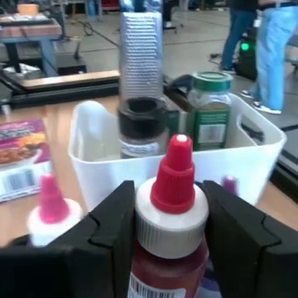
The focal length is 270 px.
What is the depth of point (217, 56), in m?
4.199
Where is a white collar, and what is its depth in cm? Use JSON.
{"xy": [166, 236], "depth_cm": 8.5}
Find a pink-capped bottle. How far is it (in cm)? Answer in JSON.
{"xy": [51, 203], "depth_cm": 13.1}
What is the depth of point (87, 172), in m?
0.222
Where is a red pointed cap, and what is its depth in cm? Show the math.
Location: (170, 206)
Edges: (172, 137), (172, 213)
Apparent span = 213 - 137 = 76 px
Physical span ~ 2.5 cm
Depth = focal length * physical span / apparent span = 270 * 2.5 / 76 = 8.9 cm
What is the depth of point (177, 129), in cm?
29.3
